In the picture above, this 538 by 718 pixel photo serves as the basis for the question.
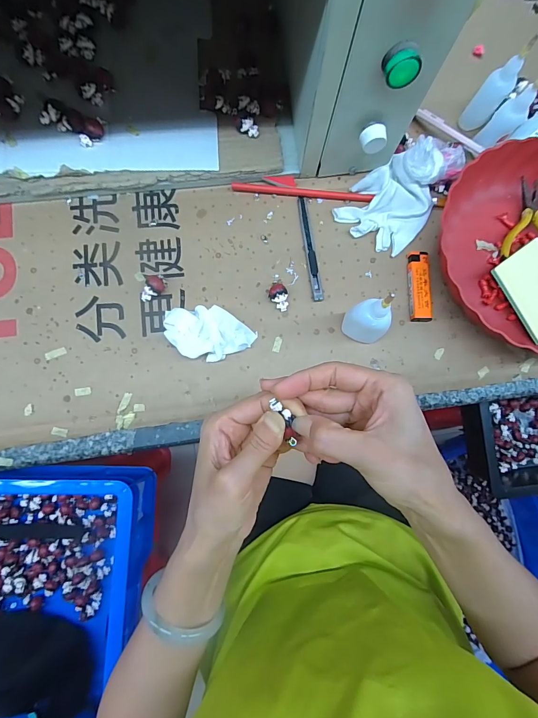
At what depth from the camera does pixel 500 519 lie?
1075mm

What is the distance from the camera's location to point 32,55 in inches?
15.61

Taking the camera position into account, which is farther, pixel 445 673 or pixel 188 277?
pixel 188 277

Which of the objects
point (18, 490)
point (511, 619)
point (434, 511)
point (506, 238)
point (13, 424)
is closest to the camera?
point (434, 511)

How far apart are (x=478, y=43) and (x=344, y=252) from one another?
0.364 metres

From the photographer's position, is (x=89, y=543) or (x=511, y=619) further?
(x=89, y=543)

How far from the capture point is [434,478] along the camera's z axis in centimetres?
20.5

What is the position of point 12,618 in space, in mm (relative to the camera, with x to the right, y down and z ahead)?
(-402, 406, 559)

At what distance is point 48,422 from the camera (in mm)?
373

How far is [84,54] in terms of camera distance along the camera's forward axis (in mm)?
399

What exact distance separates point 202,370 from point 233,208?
19.2cm

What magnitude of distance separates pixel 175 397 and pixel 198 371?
36 mm

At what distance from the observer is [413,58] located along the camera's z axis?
0.272m

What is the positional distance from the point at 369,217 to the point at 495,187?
171 millimetres

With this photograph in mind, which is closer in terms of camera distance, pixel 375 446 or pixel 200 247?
pixel 375 446

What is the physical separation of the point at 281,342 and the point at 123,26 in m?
0.406

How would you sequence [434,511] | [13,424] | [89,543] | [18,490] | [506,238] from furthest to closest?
[89,543]
[18,490]
[506,238]
[13,424]
[434,511]

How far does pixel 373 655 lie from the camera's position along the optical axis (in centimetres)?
23.0

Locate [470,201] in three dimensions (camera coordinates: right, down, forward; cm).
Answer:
(24.8, -19.3, 42.0)

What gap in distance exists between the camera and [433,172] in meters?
0.387

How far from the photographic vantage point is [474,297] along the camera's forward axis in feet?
1.327

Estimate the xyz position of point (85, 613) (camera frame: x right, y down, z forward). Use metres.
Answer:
(-0.294, 0.408, 0.567)

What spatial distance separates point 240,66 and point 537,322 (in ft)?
1.492
